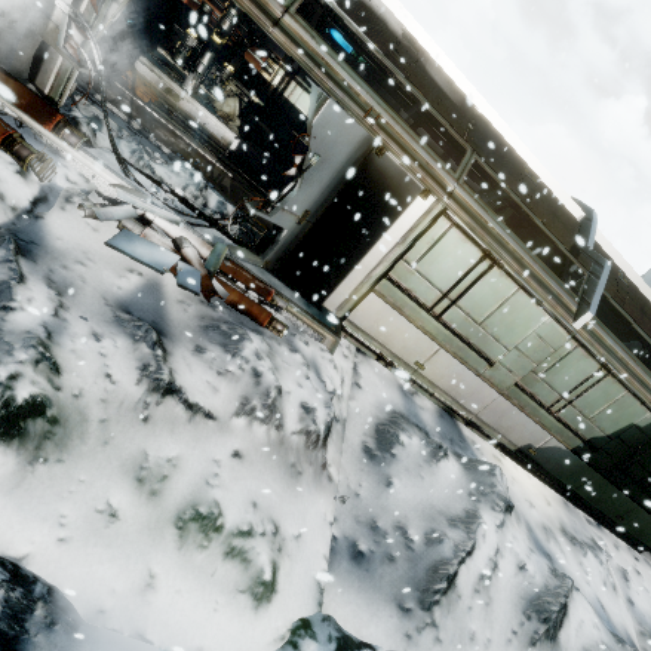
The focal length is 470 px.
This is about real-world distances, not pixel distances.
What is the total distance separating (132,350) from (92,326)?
0.48m

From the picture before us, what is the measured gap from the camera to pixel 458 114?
9.52 metres

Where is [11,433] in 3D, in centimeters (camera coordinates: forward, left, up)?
(401, 261, -92)

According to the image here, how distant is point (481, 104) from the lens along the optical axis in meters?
10.1

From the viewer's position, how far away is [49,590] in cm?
369

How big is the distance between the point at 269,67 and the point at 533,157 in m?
8.41

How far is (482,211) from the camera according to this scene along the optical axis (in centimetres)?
850

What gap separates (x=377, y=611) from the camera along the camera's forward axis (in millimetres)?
5443

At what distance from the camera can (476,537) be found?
22.0ft

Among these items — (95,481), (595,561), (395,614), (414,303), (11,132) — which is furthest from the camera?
(595,561)

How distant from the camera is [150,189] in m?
7.62

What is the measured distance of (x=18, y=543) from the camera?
3.81 metres

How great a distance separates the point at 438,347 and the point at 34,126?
715 centimetres

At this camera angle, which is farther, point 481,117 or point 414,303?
point 481,117

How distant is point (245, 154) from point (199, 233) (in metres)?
6.96

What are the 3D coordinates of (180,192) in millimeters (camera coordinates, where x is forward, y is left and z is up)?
(8137, 2340, 2123)

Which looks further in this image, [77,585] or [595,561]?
[595,561]

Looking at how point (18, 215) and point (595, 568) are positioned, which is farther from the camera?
point (595, 568)

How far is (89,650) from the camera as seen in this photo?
361 cm

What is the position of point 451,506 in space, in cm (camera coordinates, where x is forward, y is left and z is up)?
(707, -198, -284)

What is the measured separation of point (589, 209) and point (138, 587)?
1152cm

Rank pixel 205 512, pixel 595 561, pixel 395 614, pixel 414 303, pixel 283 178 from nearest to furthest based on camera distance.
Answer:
pixel 205 512
pixel 395 614
pixel 414 303
pixel 595 561
pixel 283 178

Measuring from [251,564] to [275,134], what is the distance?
13.6 metres
